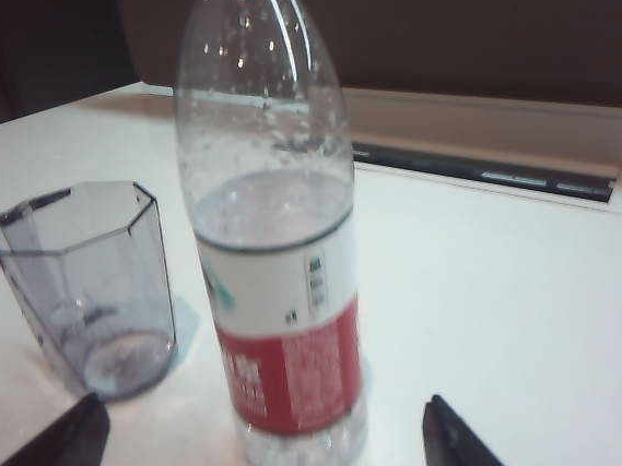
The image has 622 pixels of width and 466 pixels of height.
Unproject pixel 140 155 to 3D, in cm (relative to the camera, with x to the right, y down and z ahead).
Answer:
(-21.8, -10.0, 63.7)

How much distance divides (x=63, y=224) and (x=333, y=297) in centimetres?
17.8

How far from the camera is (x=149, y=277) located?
26.5 centimetres

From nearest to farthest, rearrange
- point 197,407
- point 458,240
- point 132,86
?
point 197,407 < point 458,240 < point 132,86

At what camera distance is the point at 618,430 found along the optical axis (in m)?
0.239

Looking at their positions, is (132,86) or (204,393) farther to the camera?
(132,86)

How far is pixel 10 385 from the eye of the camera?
0.302 m

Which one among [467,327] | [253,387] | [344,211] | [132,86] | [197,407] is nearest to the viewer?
[344,211]

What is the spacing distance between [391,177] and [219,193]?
37.4 centimetres

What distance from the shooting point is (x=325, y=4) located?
1.988 ft

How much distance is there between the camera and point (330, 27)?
61.7cm

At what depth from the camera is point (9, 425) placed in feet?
0.902

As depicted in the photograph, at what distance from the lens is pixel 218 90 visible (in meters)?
0.146

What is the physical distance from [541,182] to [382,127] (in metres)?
0.206

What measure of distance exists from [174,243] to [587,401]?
0.323 meters

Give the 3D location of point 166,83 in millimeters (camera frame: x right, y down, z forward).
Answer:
(-255, -265, 875)

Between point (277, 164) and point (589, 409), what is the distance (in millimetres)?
209

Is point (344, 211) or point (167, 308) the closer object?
point (344, 211)

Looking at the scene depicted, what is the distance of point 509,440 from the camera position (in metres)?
0.240

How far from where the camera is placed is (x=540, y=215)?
41.8 centimetres

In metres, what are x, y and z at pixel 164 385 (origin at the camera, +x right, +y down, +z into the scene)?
(-0.084, 0.088, 0.290)

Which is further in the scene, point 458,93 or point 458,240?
point 458,93

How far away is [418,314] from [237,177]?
0.675 ft
